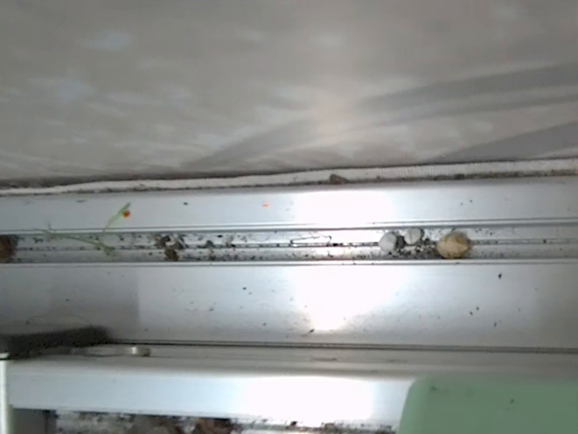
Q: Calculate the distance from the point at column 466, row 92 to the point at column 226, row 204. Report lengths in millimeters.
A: 90 mm
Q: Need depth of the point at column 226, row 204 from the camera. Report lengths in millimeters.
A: 172 mm
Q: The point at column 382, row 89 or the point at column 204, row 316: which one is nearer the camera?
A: the point at column 382, row 89
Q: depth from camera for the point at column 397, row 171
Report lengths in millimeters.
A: 147 mm
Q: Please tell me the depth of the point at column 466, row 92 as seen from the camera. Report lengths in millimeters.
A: 96 mm
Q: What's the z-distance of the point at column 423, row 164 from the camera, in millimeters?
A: 144 mm
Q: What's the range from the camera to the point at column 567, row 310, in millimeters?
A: 122 mm
